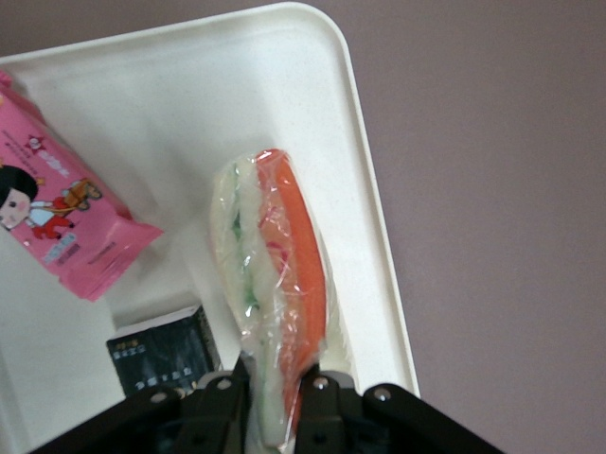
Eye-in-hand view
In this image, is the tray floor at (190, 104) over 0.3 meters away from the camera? no
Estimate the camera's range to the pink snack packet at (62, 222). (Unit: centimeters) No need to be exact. Close to 19 centimeters.
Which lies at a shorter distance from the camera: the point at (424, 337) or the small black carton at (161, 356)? Pretty sure it's the small black carton at (161, 356).
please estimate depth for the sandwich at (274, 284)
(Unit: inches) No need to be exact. The sandwich at (274, 284) sits about 5 inches away.
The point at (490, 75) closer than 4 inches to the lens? no
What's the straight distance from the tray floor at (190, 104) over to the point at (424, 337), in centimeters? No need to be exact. About 22 centimeters apart.
